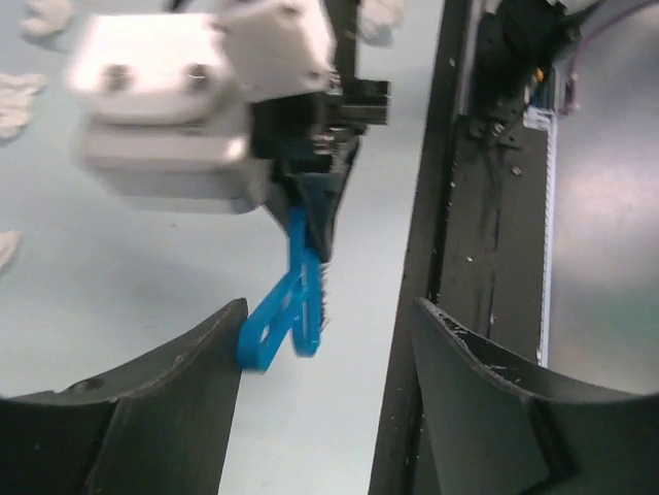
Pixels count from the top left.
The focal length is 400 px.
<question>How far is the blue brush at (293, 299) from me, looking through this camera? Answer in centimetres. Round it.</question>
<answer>I'd say 20cm.</answer>
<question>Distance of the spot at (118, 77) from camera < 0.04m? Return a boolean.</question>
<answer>false</answer>
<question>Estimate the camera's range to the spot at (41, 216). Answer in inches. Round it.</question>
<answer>It's about 16in away.</answer>
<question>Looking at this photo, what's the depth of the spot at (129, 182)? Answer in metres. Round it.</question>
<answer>Looks like 0.10m.</answer>
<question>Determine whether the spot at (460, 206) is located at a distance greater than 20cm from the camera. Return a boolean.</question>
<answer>true</answer>
